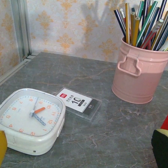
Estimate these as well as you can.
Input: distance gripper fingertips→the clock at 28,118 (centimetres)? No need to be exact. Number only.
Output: 14
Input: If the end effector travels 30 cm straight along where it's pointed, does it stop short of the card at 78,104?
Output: no
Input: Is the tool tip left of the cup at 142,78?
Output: yes
